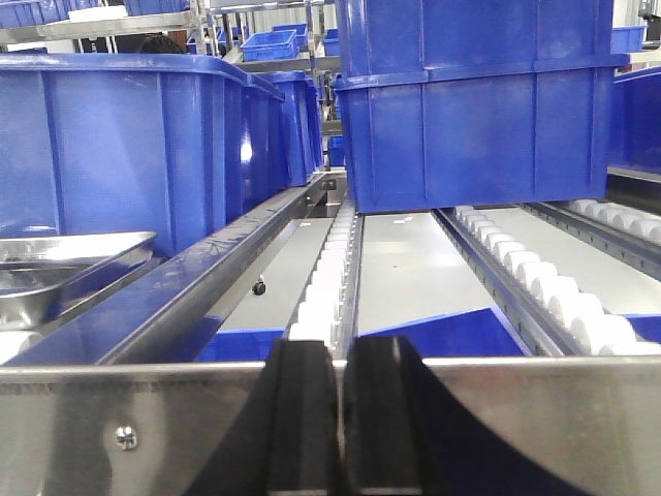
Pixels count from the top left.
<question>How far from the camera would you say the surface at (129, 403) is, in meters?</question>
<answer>0.164 m</answer>
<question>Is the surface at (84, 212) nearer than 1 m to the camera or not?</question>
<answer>yes</answer>
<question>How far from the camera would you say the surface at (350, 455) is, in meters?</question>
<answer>0.078 m</answer>
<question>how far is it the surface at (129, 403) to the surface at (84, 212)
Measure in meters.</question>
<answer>0.340 m</answer>
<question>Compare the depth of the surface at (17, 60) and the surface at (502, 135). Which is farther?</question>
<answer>the surface at (502, 135)</answer>
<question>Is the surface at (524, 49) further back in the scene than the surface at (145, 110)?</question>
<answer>yes</answer>
